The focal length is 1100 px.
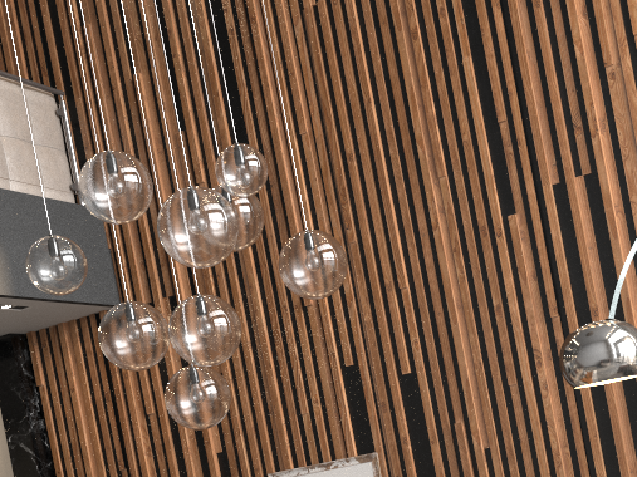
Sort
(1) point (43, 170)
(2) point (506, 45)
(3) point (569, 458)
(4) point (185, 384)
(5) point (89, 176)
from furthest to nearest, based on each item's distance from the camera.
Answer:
(1) point (43, 170) > (2) point (506, 45) > (3) point (569, 458) > (4) point (185, 384) > (5) point (89, 176)

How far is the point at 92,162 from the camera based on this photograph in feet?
11.6

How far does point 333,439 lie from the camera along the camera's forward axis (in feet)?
20.2

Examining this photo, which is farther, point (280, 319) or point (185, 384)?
point (280, 319)

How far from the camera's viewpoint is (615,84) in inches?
221

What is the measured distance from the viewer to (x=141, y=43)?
7.09 meters

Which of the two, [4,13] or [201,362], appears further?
[4,13]

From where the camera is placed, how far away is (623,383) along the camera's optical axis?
17.7ft

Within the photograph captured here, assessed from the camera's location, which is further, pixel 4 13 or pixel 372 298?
pixel 4 13

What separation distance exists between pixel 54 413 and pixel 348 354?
2.17 meters

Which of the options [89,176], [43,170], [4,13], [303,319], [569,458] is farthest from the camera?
[4,13]

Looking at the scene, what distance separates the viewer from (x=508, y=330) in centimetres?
575

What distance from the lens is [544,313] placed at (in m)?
5.66

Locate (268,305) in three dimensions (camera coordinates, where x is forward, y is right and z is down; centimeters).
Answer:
(647, -29, 39)

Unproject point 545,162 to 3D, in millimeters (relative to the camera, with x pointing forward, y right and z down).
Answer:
(5727, 1156, -386)

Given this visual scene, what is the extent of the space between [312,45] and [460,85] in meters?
0.93

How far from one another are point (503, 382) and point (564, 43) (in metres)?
1.72

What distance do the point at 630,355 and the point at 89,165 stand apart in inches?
73.2

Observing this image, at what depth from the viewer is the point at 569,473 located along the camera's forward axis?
18.0 ft

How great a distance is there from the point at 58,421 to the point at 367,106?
2.83m

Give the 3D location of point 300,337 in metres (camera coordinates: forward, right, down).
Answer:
(6.34, -0.10, 0.55)

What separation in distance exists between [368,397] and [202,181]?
1635mm

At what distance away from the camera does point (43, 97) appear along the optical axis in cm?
715
